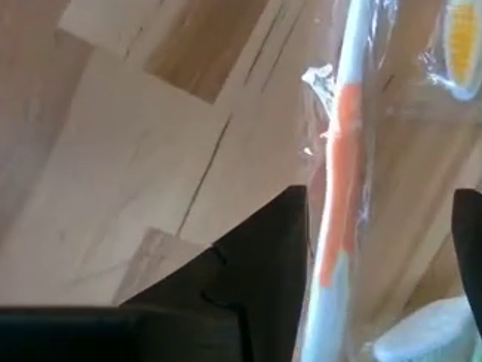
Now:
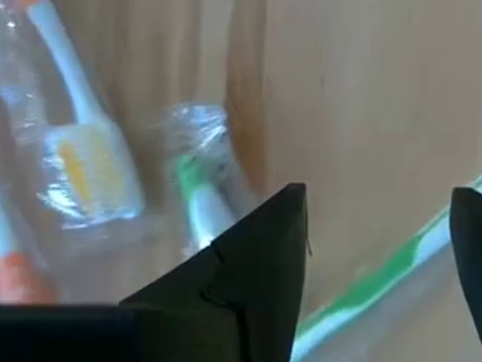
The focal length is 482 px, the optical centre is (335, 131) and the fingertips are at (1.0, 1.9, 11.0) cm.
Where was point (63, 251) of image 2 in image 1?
[402, 102]
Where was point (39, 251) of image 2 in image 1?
[380, 95]
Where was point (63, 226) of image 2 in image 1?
[413, 80]
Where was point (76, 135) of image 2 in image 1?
out of view
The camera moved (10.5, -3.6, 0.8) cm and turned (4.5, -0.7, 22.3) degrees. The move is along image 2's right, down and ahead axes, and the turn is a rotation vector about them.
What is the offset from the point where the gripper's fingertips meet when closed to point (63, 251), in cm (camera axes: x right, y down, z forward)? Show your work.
Match in image 1: (402, 102)
Lens distortion: small
Without the rotation = (402, 102) rotated by (-4.5, 0.7, -22.3) degrees = (399, 115)
Shift in x = 399 − 63 = 336 px
Pixels from centre = 399 − 335 = 64 px
Depth = (focal length × move right − pixels from centre × move ahead) ÷ shift = (482 × 10.5 − 64 × 0.8) ÷ 336 = (5061 − 51.2) ÷ 336 = 5009.8 ÷ 336 = 14.9 cm
Right of the camera = (x − centre x) × depth ÷ focal length = (63 − 335) × 14.9 ÷ 482 = -8.4 cm
Down from the camera = (y − centre y) × depth ÷ focal length = (251 − 131) × 14.9 ÷ 482 = 3.7 cm
Offset = (right, down, depth) − fingertips = (-8.4, 3.7, 14.9) − (1.0, 1.9, 11.0) = (-9.4, 1.8, 3.9) cm
Between the fingers? no
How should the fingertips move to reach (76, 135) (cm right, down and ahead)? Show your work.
Match in image 1: out of view, so can't triangulate
Depth ≈ 13.6 cm
Right of the camera = (x − centre x) × depth ÷ focal length = (76 − 335) × 13.6 ÷ 482 = -7.3 cm
Down from the camera = (y − centre y) × depth ÷ focal length = (135 − 131) × 13.6 ÷ 482 = 0.1 cm
Offset = (right, down, depth) − fingertips = (-7.3, 0.1, 13.6) − (1.0, 1.9, 11.0) = (-8.3, -1.8, 2.6) cm
Between the fingers? no
